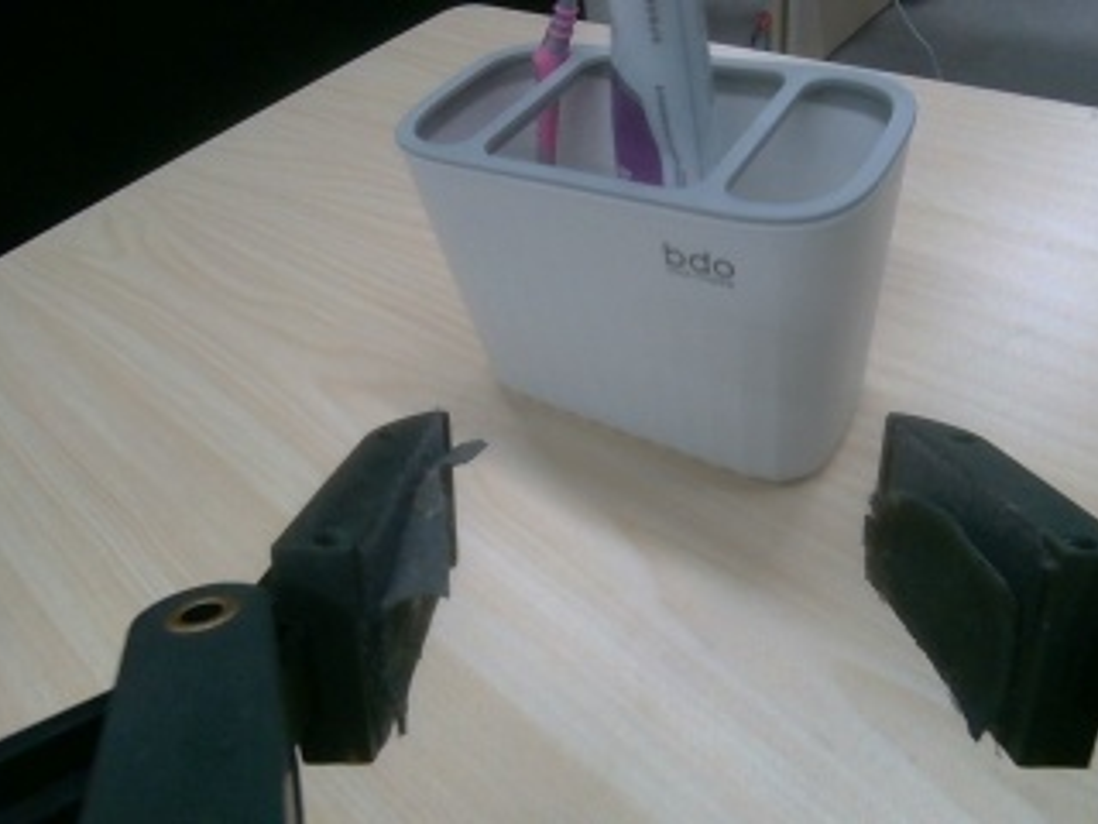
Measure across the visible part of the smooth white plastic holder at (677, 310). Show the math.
Actual span ≈ 15.5 cm
Edge pixels: (404, 123), (877, 297)
Span in the image = sqrt((877 - 404)^2 + (297 - 123)^2) = 504 px
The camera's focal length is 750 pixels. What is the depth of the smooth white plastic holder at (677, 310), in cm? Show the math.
Depth = focal length * actual span / span in the image = 750 * 15.5 / 504 = 23.1 cm
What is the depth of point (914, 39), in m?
1.805
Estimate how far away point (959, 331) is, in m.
0.297
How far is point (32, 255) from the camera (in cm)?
45.1
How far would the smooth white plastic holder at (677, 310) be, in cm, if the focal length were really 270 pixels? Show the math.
Depth = focal length * actual span / span in the image = 270 * 15.5 / 504 = 8.3 cm
